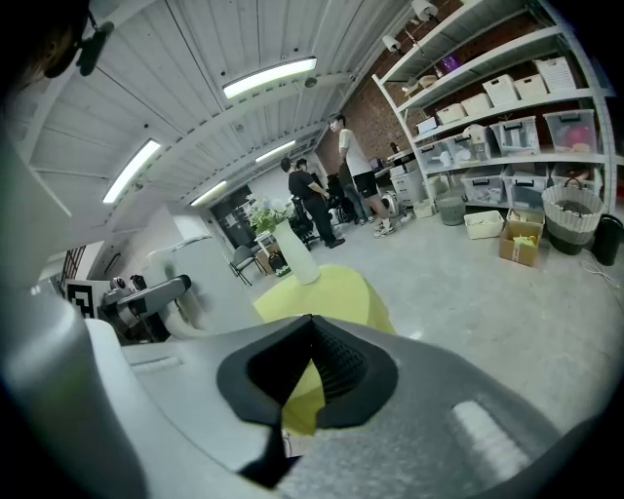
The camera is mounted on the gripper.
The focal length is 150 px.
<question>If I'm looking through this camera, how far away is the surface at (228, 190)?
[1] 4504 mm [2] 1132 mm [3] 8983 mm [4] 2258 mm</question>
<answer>1</answer>
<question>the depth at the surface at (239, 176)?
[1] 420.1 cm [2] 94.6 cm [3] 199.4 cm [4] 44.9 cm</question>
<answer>1</answer>
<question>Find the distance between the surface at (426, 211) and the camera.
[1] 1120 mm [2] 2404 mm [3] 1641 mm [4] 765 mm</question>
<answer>3</answer>
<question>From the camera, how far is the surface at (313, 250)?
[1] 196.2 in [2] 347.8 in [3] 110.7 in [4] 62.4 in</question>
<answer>3</answer>
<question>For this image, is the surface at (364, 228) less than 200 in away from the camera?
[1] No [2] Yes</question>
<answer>2</answer>
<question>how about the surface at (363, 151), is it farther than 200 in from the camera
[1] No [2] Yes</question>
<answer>1</answer>
